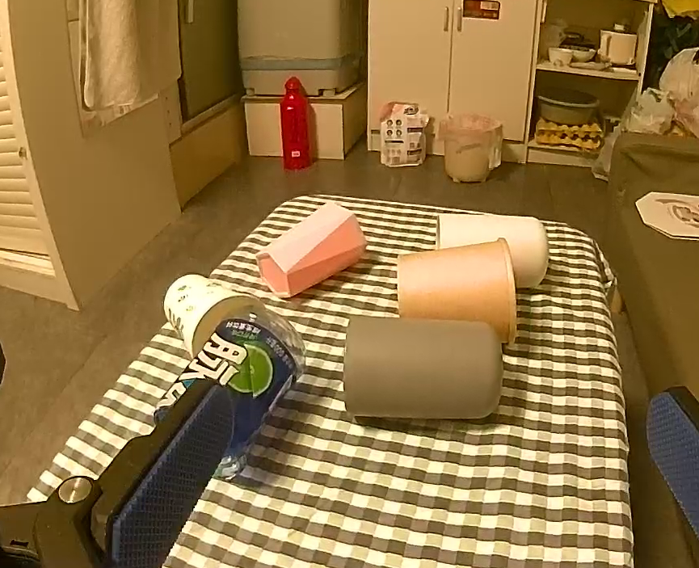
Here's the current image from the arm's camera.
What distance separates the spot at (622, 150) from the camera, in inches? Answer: 41.3 inches
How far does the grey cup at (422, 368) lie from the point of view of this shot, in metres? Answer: 0.311 metres
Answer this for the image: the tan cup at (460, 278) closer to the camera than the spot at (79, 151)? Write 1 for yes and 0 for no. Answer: 1
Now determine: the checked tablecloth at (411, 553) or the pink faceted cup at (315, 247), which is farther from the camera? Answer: the pink faceted cup
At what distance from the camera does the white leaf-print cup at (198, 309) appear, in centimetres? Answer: 36.3 centimetres
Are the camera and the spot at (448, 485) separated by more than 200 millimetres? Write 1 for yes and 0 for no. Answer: 1
